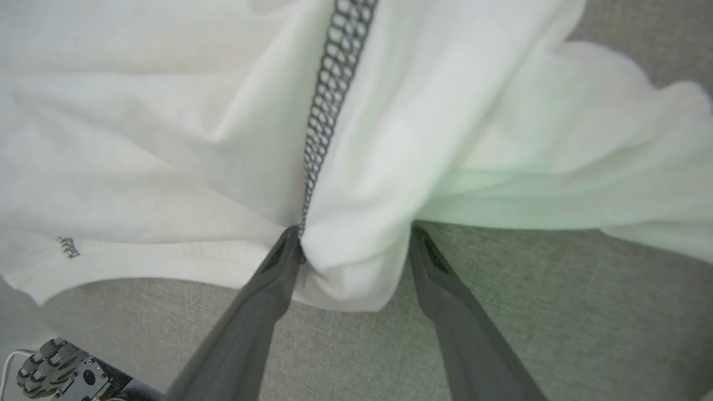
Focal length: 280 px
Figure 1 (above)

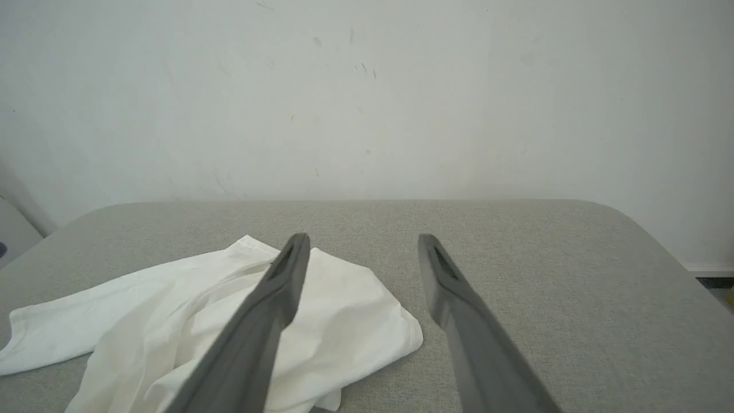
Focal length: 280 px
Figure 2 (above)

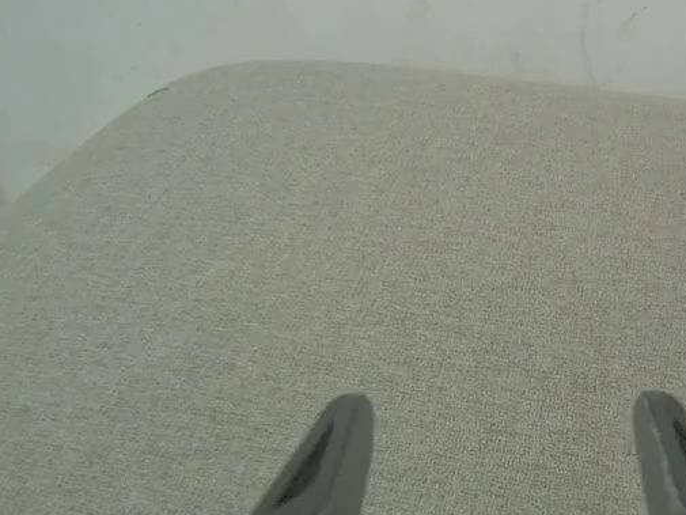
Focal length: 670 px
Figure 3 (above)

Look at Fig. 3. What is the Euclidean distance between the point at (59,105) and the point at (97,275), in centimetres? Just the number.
57.2
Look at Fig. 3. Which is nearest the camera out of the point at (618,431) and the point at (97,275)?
point at (618,431)
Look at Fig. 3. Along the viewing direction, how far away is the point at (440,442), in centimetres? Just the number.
21.6
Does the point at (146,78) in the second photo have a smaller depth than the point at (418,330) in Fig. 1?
No.
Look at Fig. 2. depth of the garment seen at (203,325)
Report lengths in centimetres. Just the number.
23.5
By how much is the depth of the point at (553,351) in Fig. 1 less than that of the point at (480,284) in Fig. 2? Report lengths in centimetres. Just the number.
22.8
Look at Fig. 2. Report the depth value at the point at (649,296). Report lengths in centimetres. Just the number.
29.7
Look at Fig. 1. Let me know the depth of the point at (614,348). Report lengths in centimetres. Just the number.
8.9
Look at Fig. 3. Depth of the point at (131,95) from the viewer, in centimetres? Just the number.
79.2
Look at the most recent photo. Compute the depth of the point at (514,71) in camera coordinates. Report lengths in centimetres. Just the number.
59.0
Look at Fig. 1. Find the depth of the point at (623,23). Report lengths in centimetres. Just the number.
8.0
